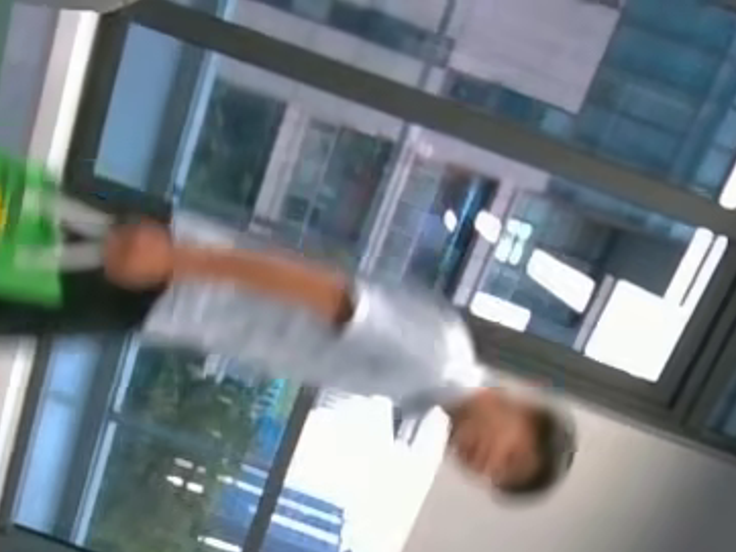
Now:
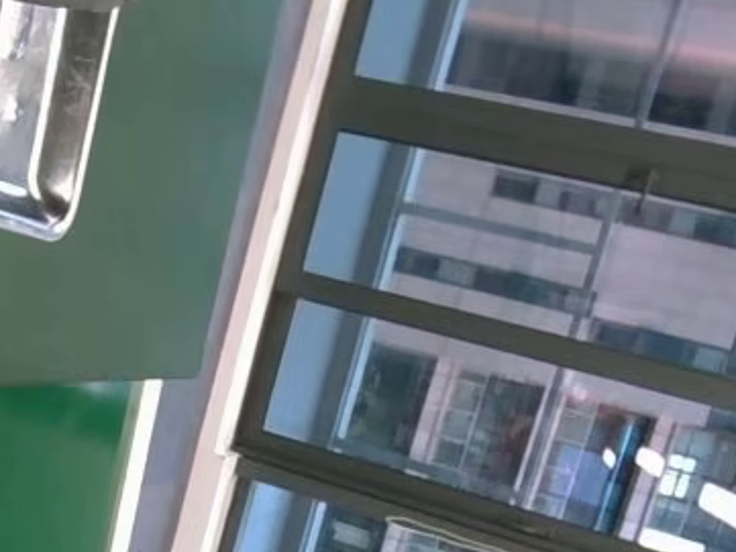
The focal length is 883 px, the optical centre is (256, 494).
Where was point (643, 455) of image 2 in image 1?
[482, 219]
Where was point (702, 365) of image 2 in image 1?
[548, 128]
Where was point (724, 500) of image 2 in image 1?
[551, 268]
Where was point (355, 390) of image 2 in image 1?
[196, 133]
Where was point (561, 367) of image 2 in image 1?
[407, 121]
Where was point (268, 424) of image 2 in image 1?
[99, 168]
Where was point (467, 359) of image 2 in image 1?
[317, 106]
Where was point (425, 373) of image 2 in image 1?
[274, 120]
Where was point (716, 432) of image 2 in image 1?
[553, 199]
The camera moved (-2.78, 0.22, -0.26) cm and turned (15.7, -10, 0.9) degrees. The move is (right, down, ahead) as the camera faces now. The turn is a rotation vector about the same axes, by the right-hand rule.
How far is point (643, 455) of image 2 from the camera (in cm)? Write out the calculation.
Same point in image 1: (482, 219)
Lens distortion: small
With the camera's turn undone = (482, 219) rotated by (-15.7, 10, -0.9) degrees = (638, 457)
Disparity in x = 638 - 643 = -5 px, too small to triangulate
Estimated depth ~ 254.0 cm
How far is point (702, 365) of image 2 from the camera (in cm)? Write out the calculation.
Same point in image 1: (548, 128)
Lens distortion: small
With the camera's turn undone = (548, 128) rotated by (-15.7, 10, -0.9) degrees = (698, 367)
Disparity in x = 698 - 702 = -4 px, too small to triangulate
Estimated depth ~ 245.5 cm
